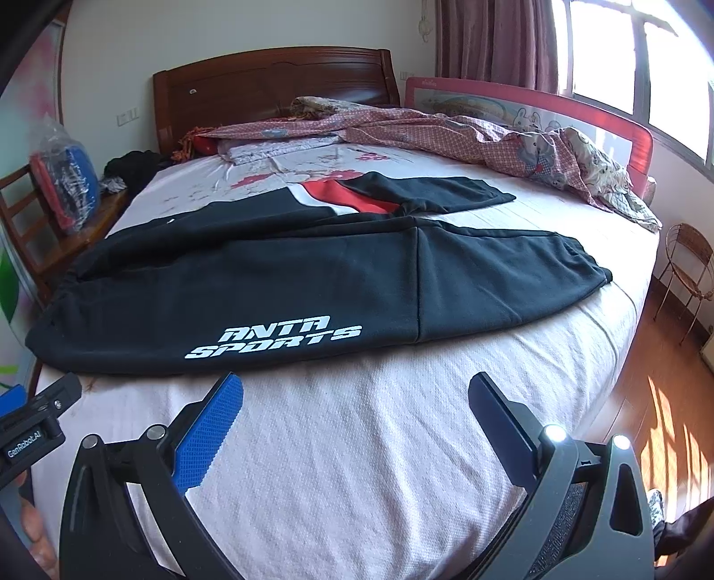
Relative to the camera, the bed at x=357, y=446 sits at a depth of 155 mm.
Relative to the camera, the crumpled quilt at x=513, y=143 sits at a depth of 600 mm.
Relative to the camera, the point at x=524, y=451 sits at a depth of 61 mm.
